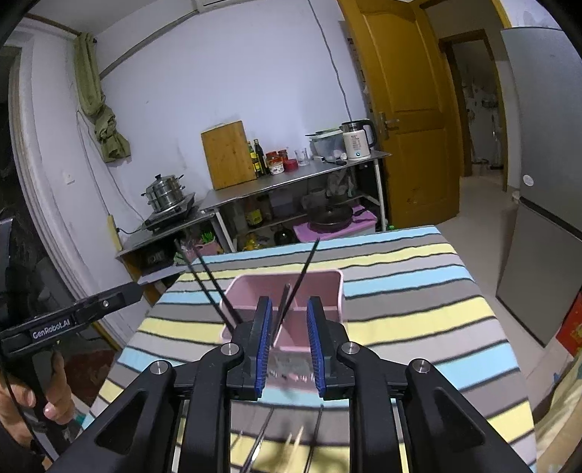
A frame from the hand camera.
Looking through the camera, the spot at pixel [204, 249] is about 1.32 metres away.
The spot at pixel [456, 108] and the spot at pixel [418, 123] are 1.61 metres apart.
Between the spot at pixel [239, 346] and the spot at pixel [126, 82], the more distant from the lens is the spot at pixel [126, 82].
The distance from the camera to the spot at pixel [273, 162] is 1.56 metres.
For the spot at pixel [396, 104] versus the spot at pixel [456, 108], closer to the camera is the spot at pixel [396, 104].
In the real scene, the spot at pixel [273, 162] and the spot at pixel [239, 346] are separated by 1.59 metres, point to point.
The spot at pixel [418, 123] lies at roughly 1.36 metres from the camera.
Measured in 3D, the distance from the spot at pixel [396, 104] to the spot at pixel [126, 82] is 1.99 metres.
